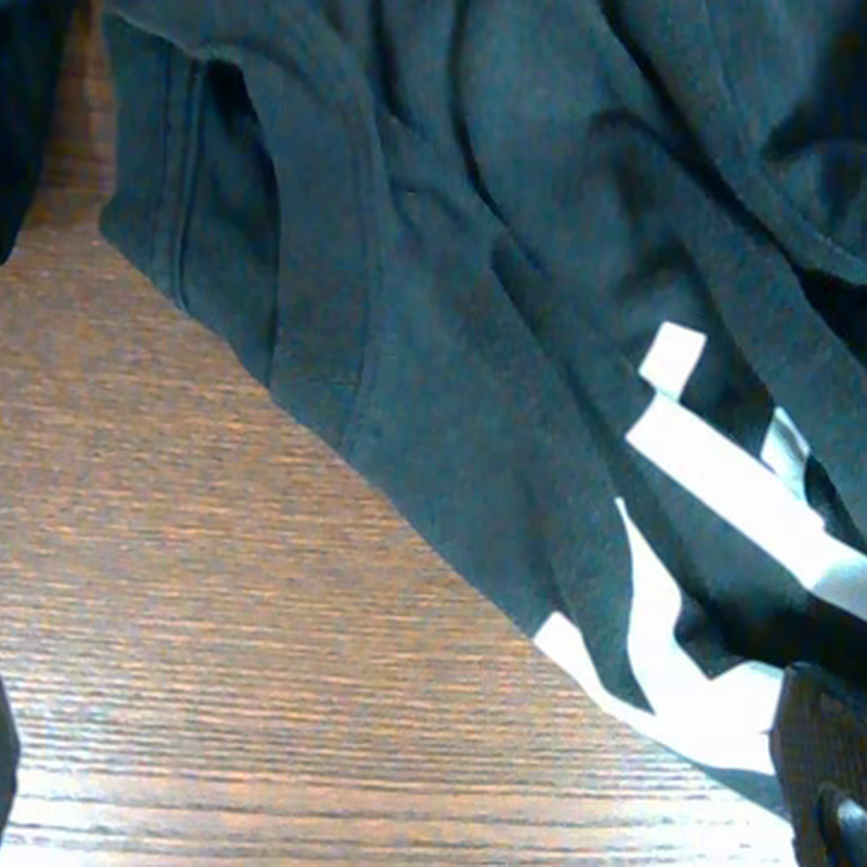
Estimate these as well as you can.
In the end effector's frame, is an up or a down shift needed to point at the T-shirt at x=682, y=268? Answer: up
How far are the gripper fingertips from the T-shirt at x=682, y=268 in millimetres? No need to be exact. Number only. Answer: 116
